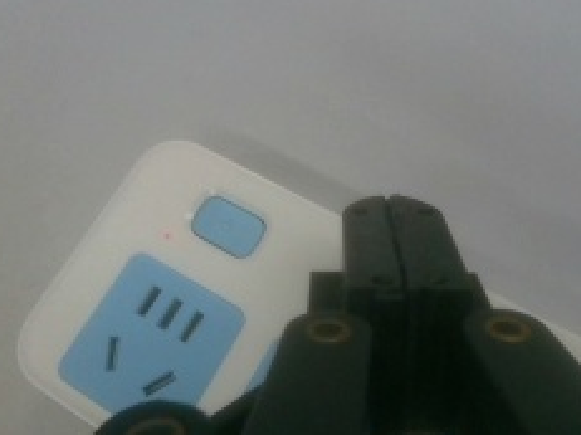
- Figure out the length of the blue switch button at (227, 222).
- Approx. 0.7 inches.
- 1 inch of clearance, enough for the blue switch button at (227, 222)? Reply YES or NO.
- YES.
- I'd like the distance from the camera to the power strip.
- Approx. 5.1 inches.
- Checking: how far is the blue switch button at (227, 222) from the power strip at (174, 297)?
- Approx. 0.9 inches.
